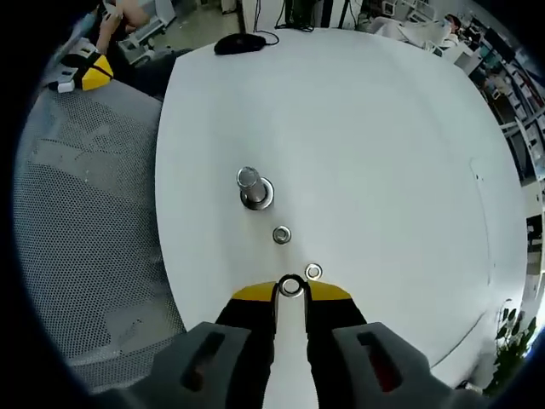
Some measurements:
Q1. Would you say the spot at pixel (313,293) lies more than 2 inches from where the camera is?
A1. Yes.

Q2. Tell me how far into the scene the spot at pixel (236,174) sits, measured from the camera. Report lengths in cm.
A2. 21.5 centimetres.

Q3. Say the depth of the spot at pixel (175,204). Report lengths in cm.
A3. 20.7 centimetres.

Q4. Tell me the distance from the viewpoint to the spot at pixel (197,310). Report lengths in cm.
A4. 18.0 centimetres.

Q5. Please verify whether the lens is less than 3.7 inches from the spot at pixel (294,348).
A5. No.

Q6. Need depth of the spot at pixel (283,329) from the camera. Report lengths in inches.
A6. 7.0 inches.

